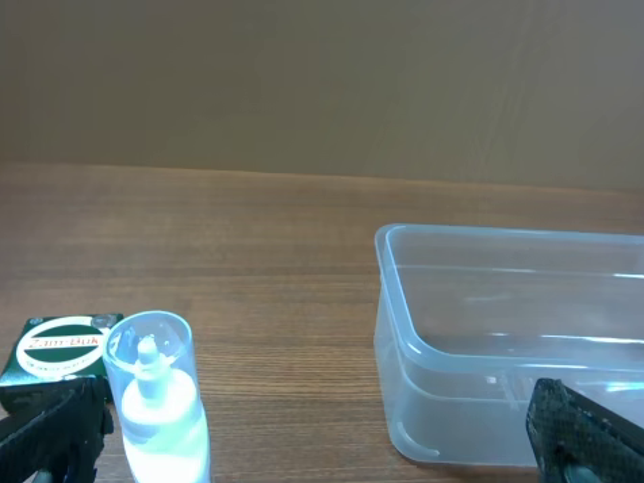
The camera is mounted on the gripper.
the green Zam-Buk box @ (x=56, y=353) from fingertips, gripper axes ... left 170 mm / down 114 mm / forward 150 mm
